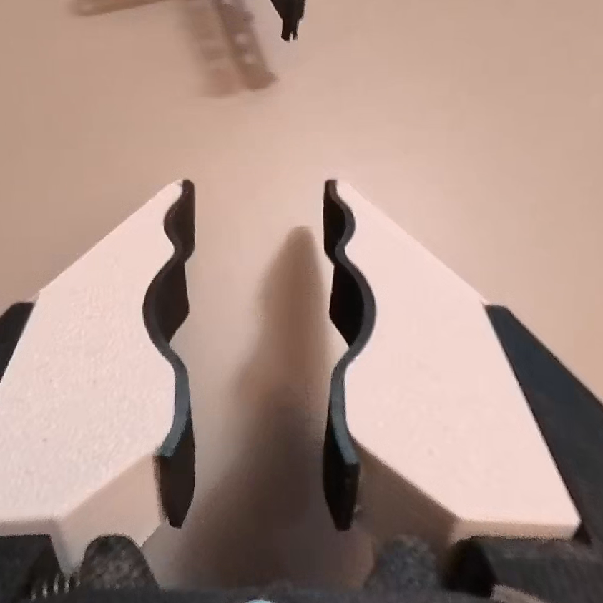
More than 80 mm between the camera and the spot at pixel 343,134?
yes

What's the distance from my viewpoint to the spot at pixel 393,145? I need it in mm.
180

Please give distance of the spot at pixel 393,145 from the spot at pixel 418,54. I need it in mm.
38

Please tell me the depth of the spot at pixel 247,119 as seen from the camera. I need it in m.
0.17

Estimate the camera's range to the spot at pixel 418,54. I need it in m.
0.19

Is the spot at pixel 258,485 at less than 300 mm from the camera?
yes

